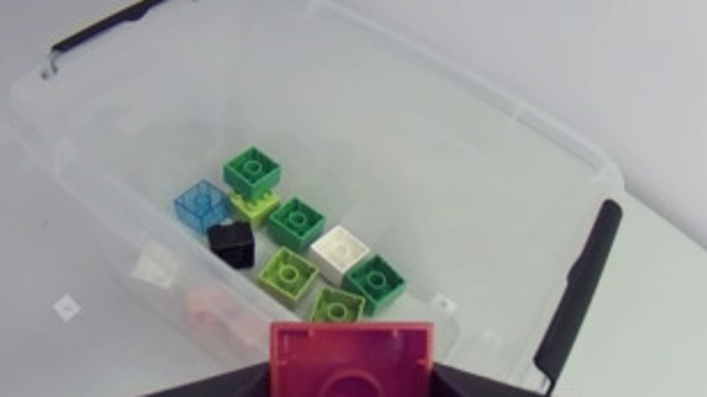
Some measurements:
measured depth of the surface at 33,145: 8 inches
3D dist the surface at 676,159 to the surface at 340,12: 16 inches
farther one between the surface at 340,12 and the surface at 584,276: The surface at 340,12
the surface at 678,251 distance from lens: 19 inches
